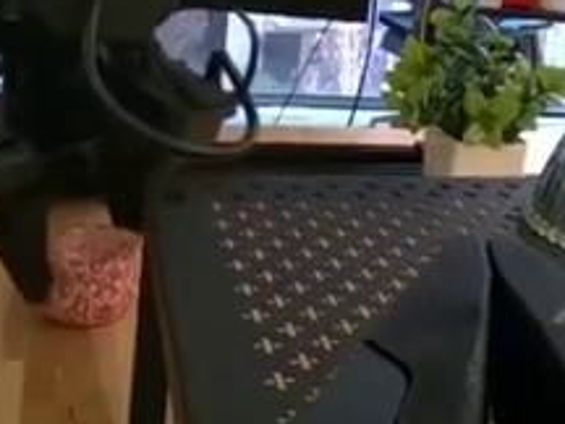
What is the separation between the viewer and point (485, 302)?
0.084m

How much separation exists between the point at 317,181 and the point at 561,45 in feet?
9.926

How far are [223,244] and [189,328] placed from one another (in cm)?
5.2

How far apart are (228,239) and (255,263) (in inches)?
0.75

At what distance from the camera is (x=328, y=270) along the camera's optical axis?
279 mm

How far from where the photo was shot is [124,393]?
0.452 m

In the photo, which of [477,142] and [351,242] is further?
[477,142]

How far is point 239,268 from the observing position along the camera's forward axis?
0.912 ft

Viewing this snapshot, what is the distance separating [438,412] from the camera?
0.063m

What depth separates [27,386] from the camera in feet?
1.485

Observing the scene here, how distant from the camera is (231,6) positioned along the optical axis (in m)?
1.080

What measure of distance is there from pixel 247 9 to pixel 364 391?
1.052m

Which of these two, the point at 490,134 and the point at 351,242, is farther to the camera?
the point at 490,134

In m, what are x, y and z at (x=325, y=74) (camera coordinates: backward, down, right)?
(-3.347, -0.542, 0.179)

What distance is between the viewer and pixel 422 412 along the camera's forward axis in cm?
6.3

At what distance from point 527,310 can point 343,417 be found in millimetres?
26

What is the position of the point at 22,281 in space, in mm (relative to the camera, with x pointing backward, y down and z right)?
(-469, 34, -130)

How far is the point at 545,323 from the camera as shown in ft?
0.253

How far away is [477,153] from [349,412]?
60.3cm

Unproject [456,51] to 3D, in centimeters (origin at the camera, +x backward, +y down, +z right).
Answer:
(-66.2, -12.8, 14.0)
